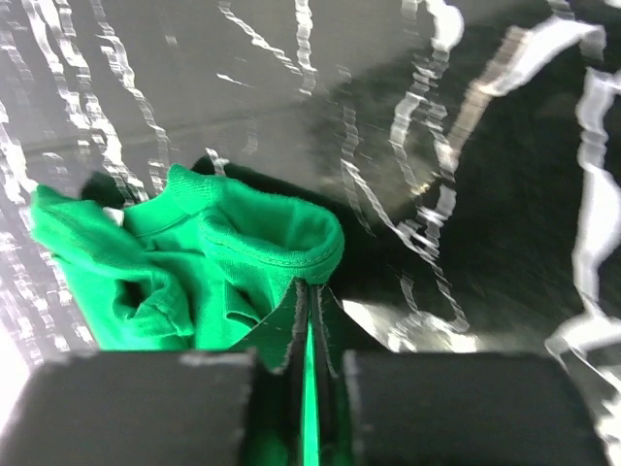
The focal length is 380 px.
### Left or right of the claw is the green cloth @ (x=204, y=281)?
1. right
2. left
2. left

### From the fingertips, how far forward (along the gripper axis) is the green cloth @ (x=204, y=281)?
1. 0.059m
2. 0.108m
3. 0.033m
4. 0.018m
4. 0.018m

